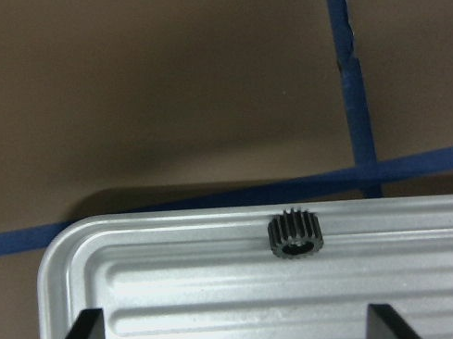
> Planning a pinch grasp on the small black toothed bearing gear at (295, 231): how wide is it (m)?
0.021 m
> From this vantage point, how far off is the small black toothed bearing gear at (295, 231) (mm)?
173 mm
